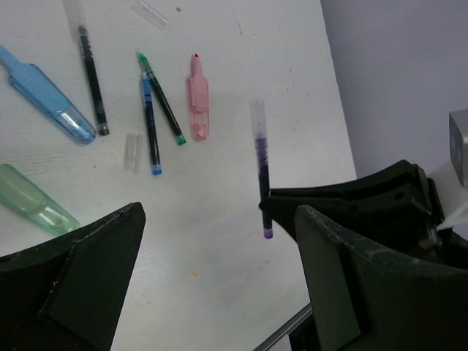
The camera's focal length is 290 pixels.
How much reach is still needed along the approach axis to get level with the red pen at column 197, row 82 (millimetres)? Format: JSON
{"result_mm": 251}

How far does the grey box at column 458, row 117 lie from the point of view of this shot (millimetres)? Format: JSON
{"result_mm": 192}

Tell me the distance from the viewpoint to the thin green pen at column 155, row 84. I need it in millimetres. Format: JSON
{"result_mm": 339}

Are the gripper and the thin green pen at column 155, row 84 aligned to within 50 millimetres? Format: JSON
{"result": false}

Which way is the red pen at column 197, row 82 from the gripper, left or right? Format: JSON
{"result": "left"}

